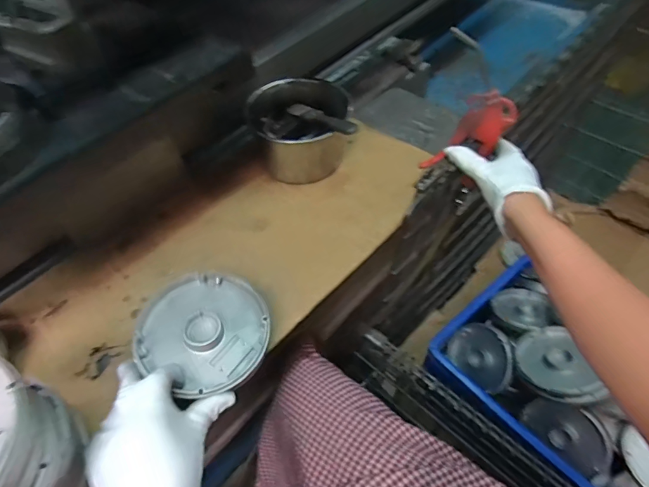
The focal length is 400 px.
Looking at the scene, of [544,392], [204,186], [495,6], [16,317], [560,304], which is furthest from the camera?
[495,6]

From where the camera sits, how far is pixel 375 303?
2.586 feet

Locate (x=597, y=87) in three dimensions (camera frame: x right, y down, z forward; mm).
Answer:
(722, -418, 1156)

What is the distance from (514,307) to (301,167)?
586mm

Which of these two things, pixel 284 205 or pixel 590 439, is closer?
pixel 284 205

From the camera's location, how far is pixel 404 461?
0.459 metres

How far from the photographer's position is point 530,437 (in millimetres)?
750

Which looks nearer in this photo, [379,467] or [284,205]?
[379,467]

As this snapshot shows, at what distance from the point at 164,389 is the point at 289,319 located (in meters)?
0.162

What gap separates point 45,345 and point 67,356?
0.035m

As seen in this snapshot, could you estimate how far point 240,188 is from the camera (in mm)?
598

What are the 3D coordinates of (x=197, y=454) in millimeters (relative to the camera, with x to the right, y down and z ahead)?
(-109, 178, 332)

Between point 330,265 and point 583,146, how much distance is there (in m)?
1.147

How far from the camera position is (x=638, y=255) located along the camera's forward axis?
1463 mm

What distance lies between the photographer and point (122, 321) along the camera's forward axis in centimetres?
46.3

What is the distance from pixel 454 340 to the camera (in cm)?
89.7

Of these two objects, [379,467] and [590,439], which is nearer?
[379,467]

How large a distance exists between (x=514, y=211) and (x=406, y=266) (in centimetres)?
25.5

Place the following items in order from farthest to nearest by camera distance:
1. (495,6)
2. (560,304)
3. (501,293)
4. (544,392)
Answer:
1. (495,6)
2. (501,293)
3. (544,392)
4. (560,304)

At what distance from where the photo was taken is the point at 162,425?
323mm

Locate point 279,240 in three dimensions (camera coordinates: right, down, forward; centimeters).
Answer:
(-6.2, -0.5, 53.8)

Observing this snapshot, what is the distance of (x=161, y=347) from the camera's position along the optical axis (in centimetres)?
41.0

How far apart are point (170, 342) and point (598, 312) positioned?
415mm
